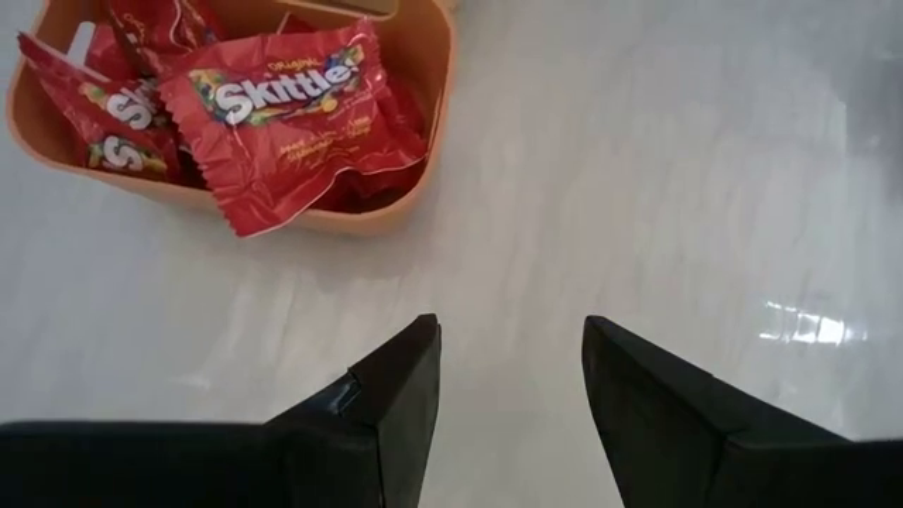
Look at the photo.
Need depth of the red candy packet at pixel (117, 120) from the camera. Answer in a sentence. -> The red candy packet at pixel (117, 120) appears at a camera distance of 16 centimeters.
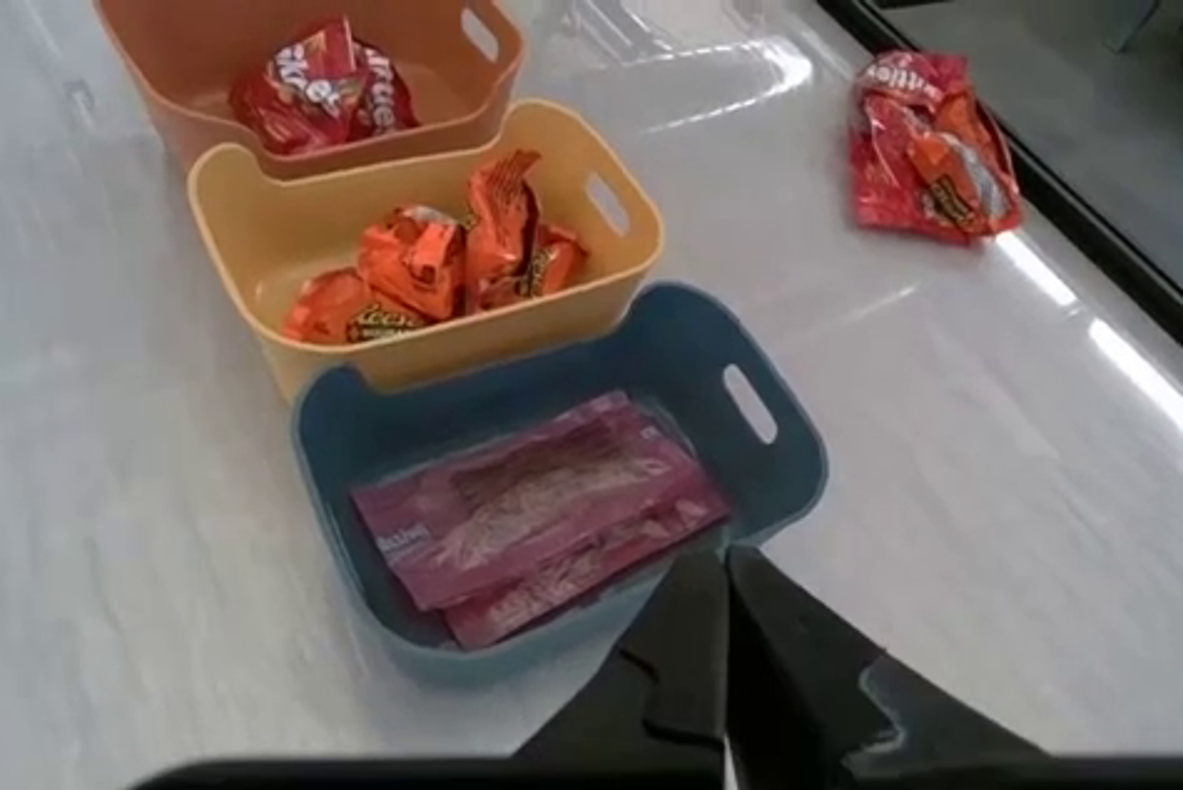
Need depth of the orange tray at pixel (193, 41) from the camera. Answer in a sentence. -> The orange tray at pixel (193, 41) appears at a camera distance of 35 centimeters.
